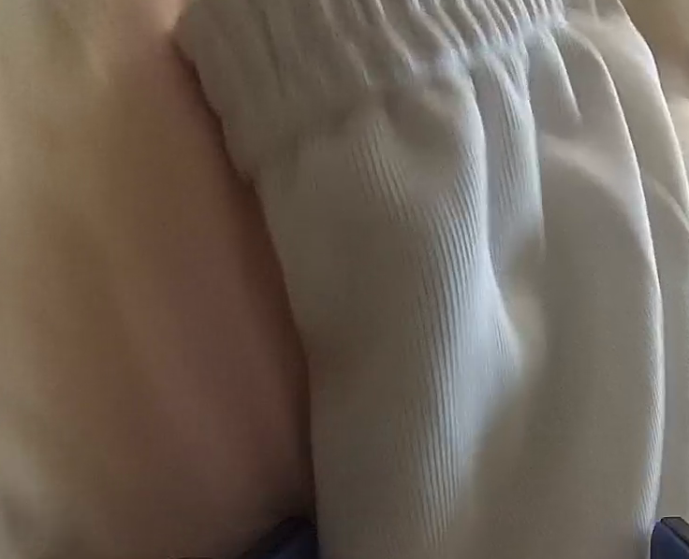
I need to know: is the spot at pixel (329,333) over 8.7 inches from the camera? No
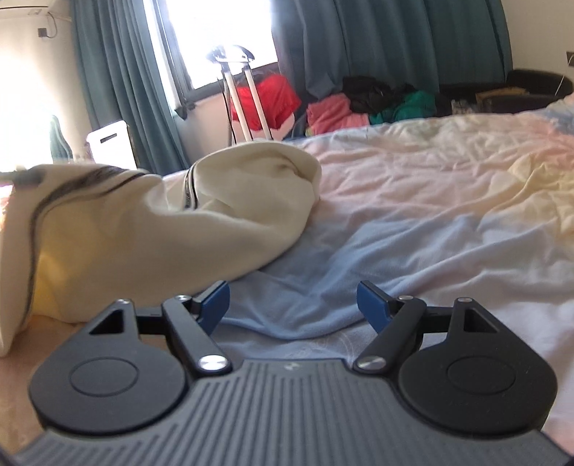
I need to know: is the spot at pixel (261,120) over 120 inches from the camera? No
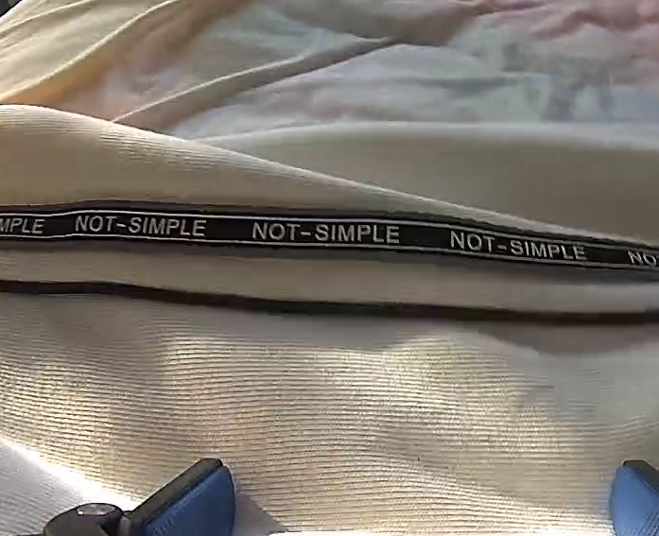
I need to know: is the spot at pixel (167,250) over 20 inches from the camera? No
